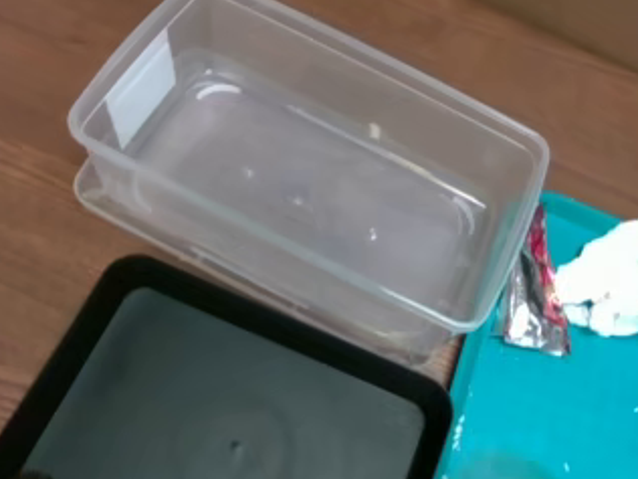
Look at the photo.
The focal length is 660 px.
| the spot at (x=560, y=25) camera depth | 0.693 metres |
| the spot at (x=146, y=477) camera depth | 0.452 metres |
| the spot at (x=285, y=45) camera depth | 0.550 metres |
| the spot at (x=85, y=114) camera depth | 0.464 metres |
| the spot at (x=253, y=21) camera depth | 0.541 metres |
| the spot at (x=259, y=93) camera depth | 0.603 metres |
